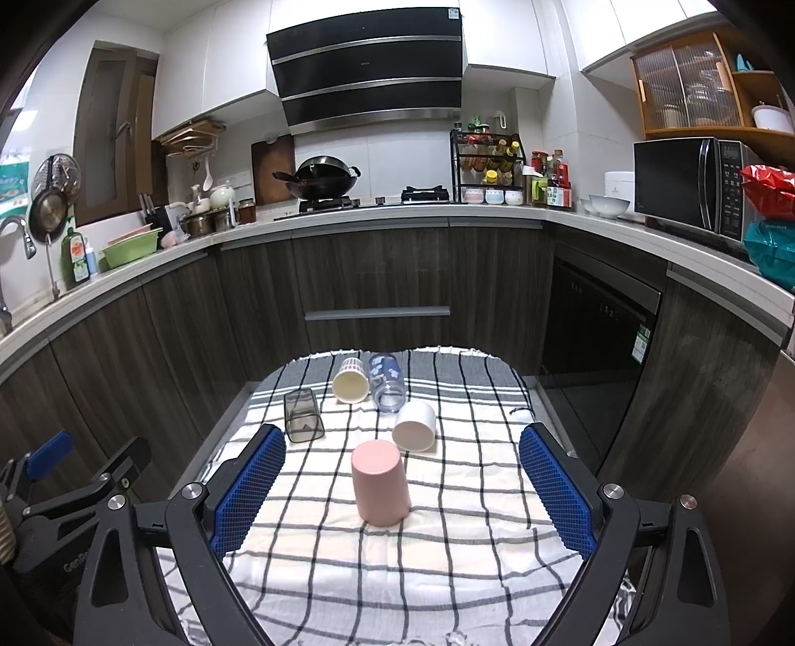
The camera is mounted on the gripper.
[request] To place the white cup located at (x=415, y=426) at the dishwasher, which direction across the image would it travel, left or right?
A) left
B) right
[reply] B) right
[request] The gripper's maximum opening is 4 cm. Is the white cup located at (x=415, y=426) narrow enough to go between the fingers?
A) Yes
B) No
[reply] B) No
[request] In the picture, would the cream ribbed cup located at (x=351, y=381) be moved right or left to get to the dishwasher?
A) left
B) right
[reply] B) right
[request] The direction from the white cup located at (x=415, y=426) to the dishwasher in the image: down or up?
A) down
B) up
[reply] B) up
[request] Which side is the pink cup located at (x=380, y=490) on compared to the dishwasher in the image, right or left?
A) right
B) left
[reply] B) left
